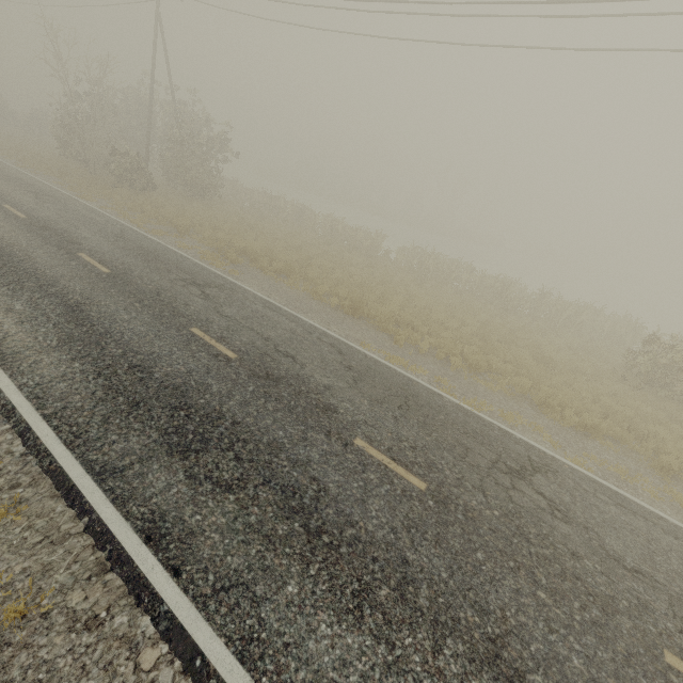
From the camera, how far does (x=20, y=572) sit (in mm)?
3766

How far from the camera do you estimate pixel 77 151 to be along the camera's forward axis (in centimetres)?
2488

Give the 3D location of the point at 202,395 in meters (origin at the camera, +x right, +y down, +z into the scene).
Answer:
(-2.70, 1.04, 6.62)

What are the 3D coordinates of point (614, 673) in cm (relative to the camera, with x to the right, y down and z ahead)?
(327, 399, 410)

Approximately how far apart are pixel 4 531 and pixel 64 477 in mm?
769

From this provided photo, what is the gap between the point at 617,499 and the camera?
7.12m

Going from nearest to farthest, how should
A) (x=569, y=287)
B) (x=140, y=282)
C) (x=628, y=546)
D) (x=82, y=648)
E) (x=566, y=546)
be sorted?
(x=82, y=648) < (x=566, y=546) < (x=628, y=546) < (x=140, y=282) < (x=569, y=287)

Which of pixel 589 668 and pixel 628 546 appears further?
pixel 628 546

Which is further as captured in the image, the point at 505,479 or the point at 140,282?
the point at 140,282

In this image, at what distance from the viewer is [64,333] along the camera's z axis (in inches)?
288

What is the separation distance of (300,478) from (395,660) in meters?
2.50

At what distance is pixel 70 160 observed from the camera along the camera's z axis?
26.2 metres

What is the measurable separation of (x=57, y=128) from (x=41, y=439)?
89.0 feet

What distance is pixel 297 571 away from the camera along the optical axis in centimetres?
428

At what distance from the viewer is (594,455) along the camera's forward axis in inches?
345

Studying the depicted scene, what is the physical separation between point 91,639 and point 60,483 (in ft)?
6.78

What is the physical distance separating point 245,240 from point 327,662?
17.4 meters

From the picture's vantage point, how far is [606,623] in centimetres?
461

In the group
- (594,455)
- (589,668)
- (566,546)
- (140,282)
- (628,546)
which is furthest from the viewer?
(140,282)

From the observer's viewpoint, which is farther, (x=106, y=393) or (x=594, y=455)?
(x=594, y=455)

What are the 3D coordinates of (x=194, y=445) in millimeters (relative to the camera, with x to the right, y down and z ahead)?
(-2393, 1697, 5570)

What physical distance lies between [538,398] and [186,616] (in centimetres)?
1013

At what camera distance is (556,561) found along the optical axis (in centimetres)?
529
